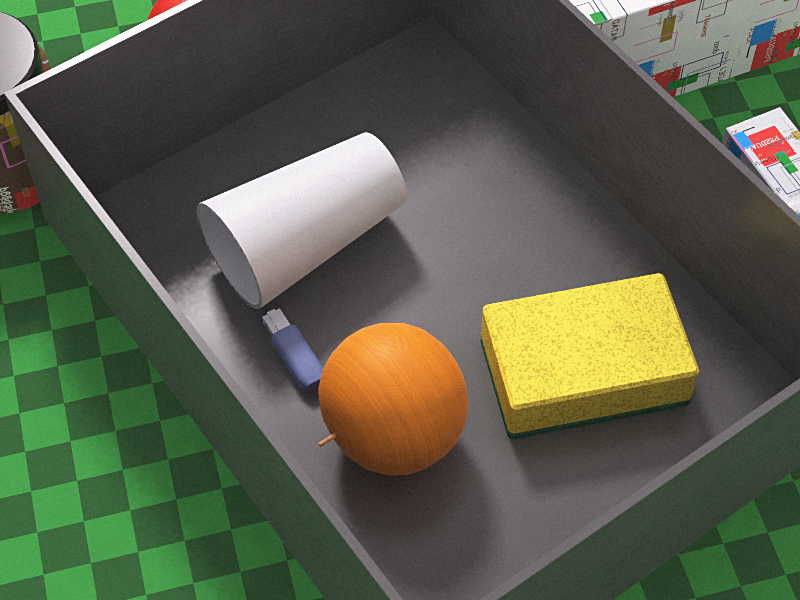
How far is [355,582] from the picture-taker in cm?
75.7

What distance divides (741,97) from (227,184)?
34.0 centimetres

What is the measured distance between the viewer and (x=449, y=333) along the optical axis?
0.93m

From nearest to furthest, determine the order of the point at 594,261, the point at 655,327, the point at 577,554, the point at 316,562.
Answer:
the point at 577,554, the point at 316,562, the point at 655,327, the point at 594,261

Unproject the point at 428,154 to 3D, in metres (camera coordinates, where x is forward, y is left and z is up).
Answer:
(1.004, -0.018, 0.093)

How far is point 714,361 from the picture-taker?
91.8 centimetres

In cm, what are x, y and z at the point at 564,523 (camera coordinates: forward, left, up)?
(86.2, -9.0, -12.2)

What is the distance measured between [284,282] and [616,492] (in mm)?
223

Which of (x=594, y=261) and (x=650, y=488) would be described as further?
(x=594, y=261)

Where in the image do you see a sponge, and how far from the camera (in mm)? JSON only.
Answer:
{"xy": [587, 355], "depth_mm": 877}

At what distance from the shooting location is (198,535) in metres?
0.86

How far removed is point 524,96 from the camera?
3.331 ft

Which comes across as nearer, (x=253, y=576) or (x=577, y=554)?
(x=577, y=554)

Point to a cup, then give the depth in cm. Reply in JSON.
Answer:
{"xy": [299, 216], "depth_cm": 90.1}

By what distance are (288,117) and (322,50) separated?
4.9cm

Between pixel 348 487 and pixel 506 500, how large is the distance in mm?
88

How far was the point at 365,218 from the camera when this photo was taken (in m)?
0.93

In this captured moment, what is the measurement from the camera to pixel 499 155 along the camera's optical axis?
1.00 metres

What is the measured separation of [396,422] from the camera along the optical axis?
81.7 cm
